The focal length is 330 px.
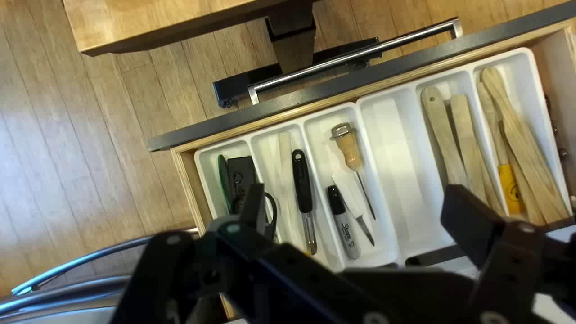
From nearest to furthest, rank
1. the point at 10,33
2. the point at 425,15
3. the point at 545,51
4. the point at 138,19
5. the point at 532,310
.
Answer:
the point at 532,310 < the point at 138,19 < the point at 545,51 < the point at 425,15 < the point at 10,33

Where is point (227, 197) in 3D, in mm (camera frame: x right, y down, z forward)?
(-111, 61, 586)

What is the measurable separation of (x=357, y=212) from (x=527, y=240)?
0.489 meters

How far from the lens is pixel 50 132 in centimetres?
136.5

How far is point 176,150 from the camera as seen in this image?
0.533 meters

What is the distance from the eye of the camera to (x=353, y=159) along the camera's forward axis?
1.831ft

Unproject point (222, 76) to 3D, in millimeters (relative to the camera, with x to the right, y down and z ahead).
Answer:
(-266, -339, 1290)

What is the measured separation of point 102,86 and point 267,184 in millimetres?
1088

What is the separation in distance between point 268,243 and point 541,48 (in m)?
0.612

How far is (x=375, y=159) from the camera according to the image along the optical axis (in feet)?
1.902

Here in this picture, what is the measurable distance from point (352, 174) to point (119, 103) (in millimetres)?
1122

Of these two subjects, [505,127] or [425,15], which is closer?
[505,127]

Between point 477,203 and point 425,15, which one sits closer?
point 477,203

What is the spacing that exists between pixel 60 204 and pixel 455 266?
152.1 cm

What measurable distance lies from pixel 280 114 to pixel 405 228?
1.020 ft

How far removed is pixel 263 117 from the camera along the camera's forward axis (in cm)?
49.0

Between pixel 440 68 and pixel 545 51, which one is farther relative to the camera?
pixel 545 51

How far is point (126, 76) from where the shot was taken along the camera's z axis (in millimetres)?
1317

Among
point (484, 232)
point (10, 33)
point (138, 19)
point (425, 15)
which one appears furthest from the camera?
point (10, 33)

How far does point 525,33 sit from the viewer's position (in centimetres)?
46.8

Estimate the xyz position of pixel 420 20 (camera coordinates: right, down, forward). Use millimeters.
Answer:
(465, -512, 1183)

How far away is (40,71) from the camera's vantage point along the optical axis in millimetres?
1341

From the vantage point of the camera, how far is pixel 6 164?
139.0 centimetres
